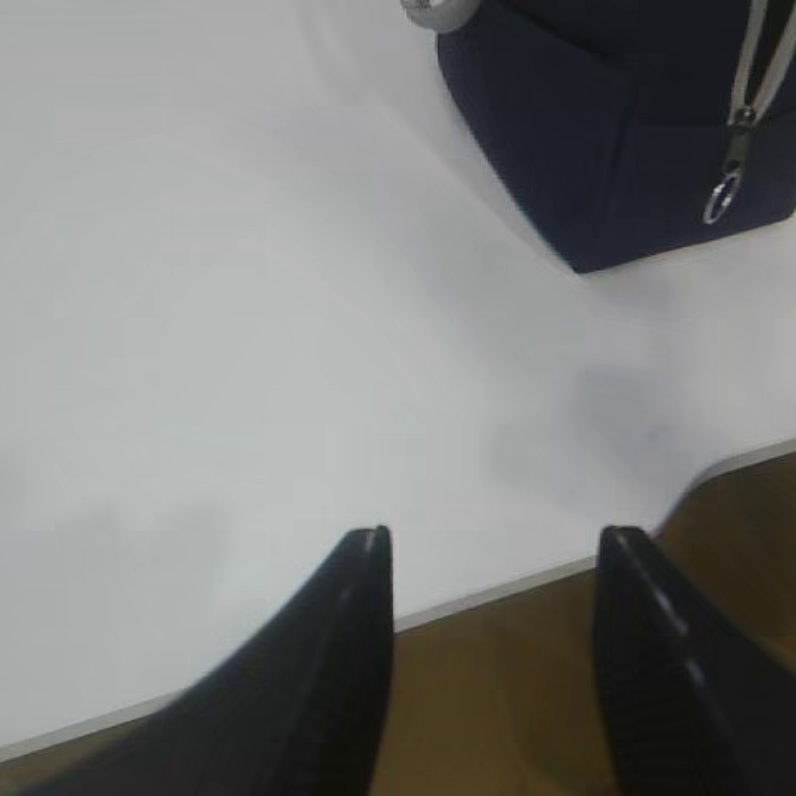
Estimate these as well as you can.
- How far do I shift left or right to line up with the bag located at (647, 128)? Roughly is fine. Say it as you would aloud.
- right by seven centimetres
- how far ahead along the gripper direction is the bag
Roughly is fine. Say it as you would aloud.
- twenty-nine centimetres
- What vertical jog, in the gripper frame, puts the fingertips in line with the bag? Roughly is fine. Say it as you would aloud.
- up by four centimetres
